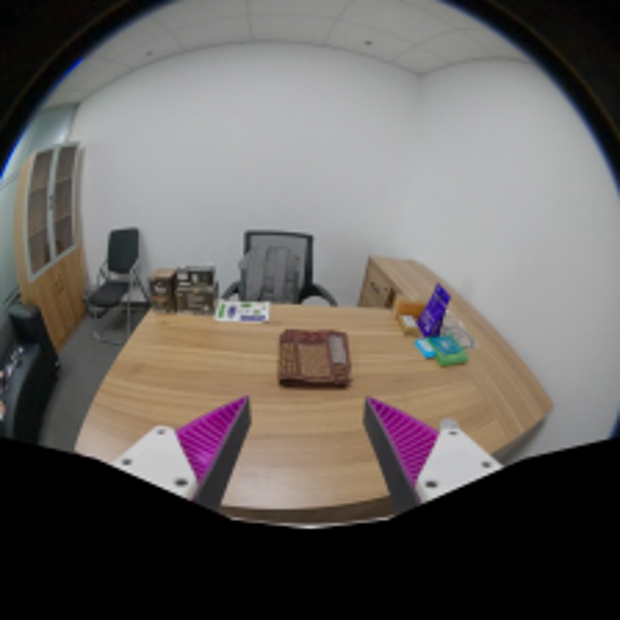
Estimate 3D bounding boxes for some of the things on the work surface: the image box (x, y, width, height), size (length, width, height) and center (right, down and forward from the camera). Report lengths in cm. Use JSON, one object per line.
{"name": "brown folded cloth bag", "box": [280, 329, 72, 59], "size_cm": [19.3, 17.0, 4.7], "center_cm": [1.3, 13.5, 65.1]}

